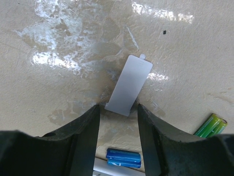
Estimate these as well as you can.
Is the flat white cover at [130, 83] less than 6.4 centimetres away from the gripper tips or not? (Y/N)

Y.

